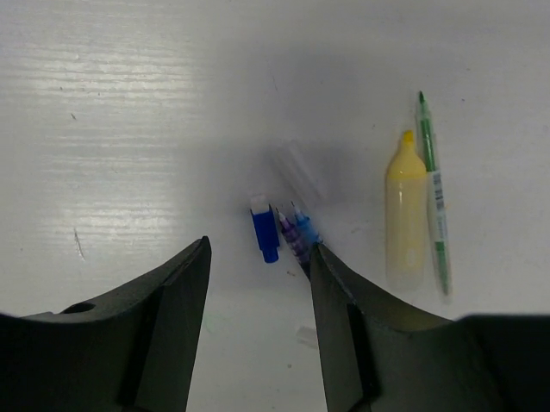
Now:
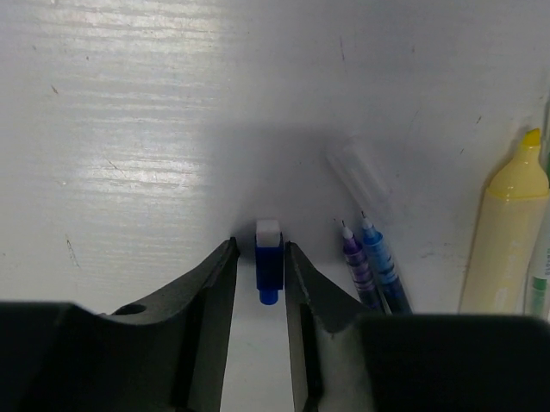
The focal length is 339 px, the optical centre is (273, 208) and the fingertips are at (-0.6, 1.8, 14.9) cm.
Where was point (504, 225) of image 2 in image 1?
[402, 199]
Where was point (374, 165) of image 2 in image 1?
[303, 162]
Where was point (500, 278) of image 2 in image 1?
[408, 242]
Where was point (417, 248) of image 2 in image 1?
[347, 225]
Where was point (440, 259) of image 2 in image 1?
[365, 233]
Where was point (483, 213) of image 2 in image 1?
[387, 193]
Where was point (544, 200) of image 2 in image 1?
[425, 177]
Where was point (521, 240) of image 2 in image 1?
[416, 211]
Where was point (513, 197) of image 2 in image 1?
[403, 177]
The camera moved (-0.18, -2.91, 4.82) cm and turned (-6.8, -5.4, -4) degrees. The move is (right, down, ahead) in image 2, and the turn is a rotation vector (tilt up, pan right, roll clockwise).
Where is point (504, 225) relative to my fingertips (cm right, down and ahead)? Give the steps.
In image 1: (402, 199)
Lens distortion: small
Without the rotation = (402, 199) rotated by (6.8, 5.4, 4) degrees = (443, 168)
Disparity in x = 443 - 504 = -61 px
Pixels from centre = 443 - 273 = 170 px
Depth = (focal length * move right - pixels from centre * move ahead) / disparity = (339 * (-0.18) - 170 * 4.82) / (-61) = (-61.02 - 819.4) / (-61) = -880.42 / (-61) = 14.4 cm
Right of the camera: about 10.0 cm
Down from the camera: about 0.7 cm
Offset = (right, down, depth) - fingertips = (10.0, 0.7, 14.4) - (-0.6, 1.8, 14.9) = (10.6, -1.1, -0.5) cm
Is that point where the fingertips would close? no
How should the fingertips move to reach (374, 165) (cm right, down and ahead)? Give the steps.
In image 1: (303, 162)
Lens distortion: small
Without the rotation = (303, 162) rotated by (6.8, 5.4, 4) degrees = (341, 123)
Disparity in y = 123 - 165 = -42 px
Pixels from centre = 123 - 208 = -85 px
Depth = (focal length * move down - pixels from centre * move ahead) / disparity = (339 * (-2.91) - (-85) * 4.82) / (-42) = (-986.49 - (-409.7)) / (-42) = -576.79 / (-42) = 13.7 cm
Right of the camera = (x - centre x) * depth / focal length = (374 - 273) * 13.7 / 339 = 4.1 cm
Down from the camera = (y - centre y) * depth / focal length = (165 - 208) * 13.7 / 339 = -1.7 cm
Offset = (right, down, depth) - fingertips = (4.1, -1.7, 13.7) - (-0.6, 1.8, 14.9) = (4.7, -3.5, -1.2) cm
Is that point where the fingertips would close? no
